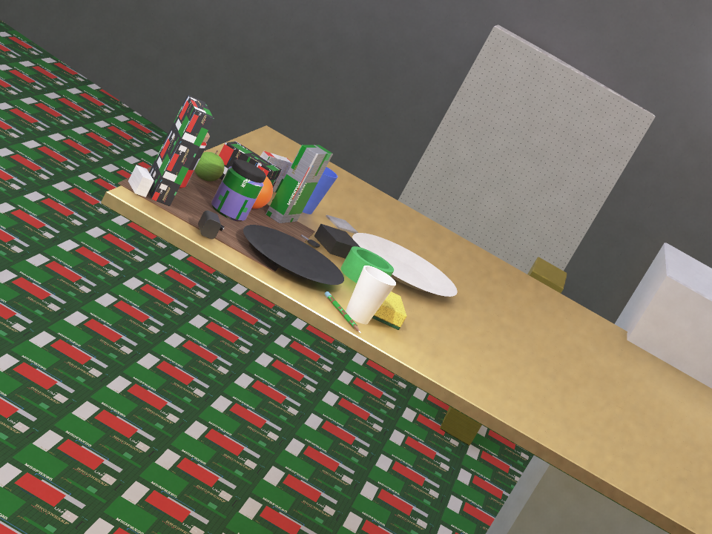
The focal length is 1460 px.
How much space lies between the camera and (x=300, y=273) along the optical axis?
282.6cm

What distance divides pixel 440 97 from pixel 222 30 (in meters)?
1.122

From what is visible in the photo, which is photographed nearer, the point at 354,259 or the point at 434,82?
the point at 354,259

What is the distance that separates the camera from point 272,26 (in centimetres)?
655.7

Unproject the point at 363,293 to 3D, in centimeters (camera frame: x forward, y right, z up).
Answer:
(273.2, 1.5, -4.9)

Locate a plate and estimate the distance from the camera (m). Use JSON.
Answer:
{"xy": [293, 255], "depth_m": 2.907}

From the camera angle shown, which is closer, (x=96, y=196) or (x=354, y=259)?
(x=354, y=259)

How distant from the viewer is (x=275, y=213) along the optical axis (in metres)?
3.078

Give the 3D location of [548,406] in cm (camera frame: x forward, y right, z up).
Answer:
(287.0, 37.9, -27.4)

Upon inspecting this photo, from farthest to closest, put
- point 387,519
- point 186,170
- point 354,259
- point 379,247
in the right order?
point 387,519
point 379,247
point 354,259
point 186,170

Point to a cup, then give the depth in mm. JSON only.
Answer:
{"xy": [369, 294], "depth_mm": 2728}

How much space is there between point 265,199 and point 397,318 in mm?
424

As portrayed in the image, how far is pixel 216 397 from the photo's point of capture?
4381 mm

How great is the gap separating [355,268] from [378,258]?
0.090m

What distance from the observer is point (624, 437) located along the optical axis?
115.49 inches

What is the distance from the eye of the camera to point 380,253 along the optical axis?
128.27 inches

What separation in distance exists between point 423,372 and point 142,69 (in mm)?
4472

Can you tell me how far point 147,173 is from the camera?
110.00 inches

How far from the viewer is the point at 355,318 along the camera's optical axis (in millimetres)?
2749
